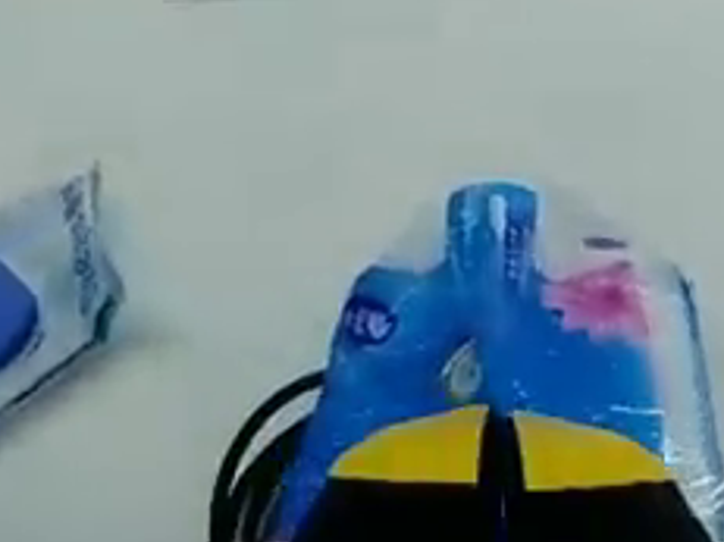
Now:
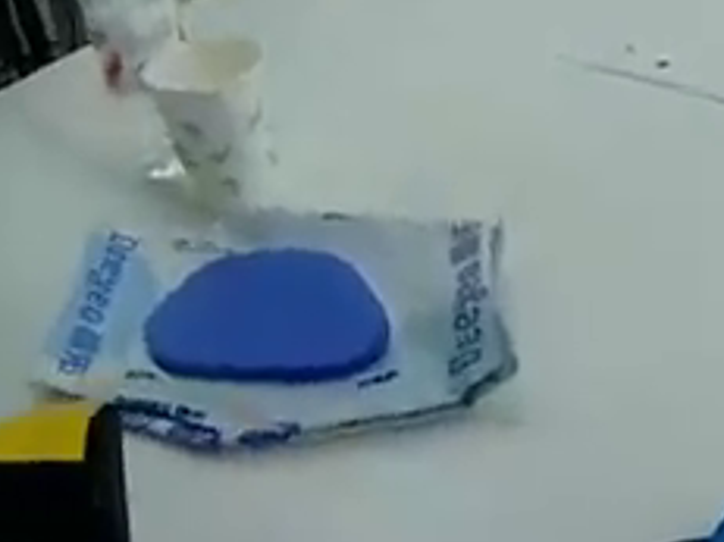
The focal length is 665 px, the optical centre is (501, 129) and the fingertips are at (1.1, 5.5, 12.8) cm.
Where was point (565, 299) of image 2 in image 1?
[173, 214]
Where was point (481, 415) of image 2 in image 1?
[120, 342]
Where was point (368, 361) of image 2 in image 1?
[25, 335]
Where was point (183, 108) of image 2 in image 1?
out of view
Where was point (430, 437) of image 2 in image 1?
[90, 380]
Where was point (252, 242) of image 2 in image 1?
out of view
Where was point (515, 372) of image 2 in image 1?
[125, 291]
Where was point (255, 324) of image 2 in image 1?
out of view
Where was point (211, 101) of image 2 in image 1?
out of view
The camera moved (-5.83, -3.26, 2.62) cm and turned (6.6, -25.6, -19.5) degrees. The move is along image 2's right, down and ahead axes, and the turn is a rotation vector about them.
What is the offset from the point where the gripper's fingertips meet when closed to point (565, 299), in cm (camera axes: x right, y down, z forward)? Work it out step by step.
Same point in image 1: (173, 214)
Lens distortion: too large to triangulate
Depth ~ 29.0 cm
Right of the camera ~ 2.9 cm
Down from the camera ~ 7.6 cm
From the fingertips = (right, down, depth) - fingertips = (2.9, 7.6, 29.0) - (1.1, 5.5, 12.8) = (1.8, 2.1, 16.2) cm
If I closed now, would that point be between the fingertips? no
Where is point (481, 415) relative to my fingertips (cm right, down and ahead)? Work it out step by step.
Same point in image 1: (120, 342)
Lens distortion: too large to triangulate
Depth ~ 23.7 cm
Right of the camera ~ -0.8 cm
Down from the camera ~ 10.9 cm
From the fingertips = (right, down, depth) - fingertips = (-0.8, 10.9, 23.7) - (1.1, 5.5, 12.8) = (-1.9, 5.4, 10.9) cm
If I closed now, would that point be between the fingertips? no
